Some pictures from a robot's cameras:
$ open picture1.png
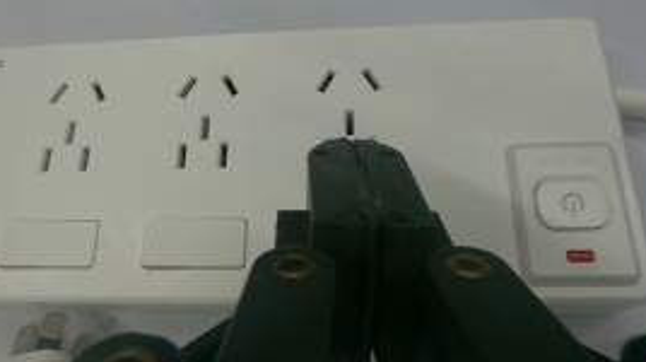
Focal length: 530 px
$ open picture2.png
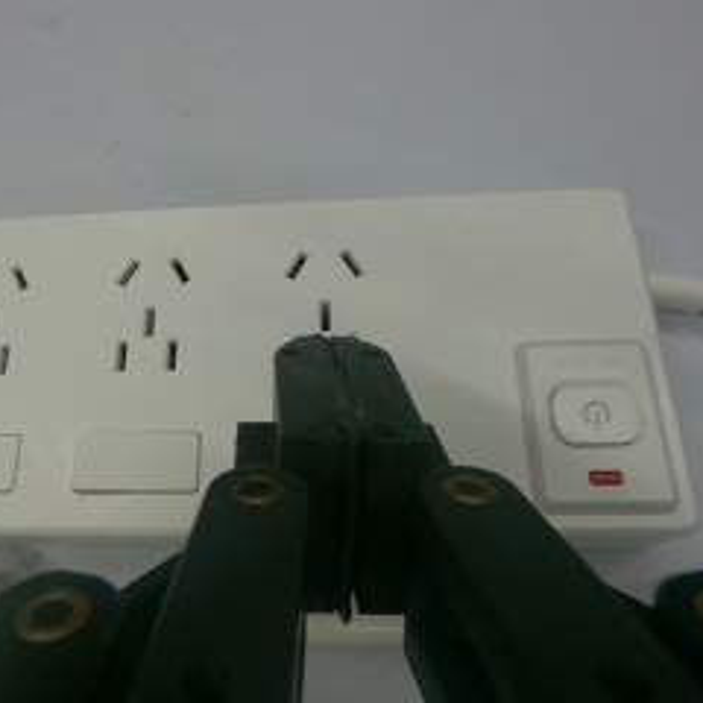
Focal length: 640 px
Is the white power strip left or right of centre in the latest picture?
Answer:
left
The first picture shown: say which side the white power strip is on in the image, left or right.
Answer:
left
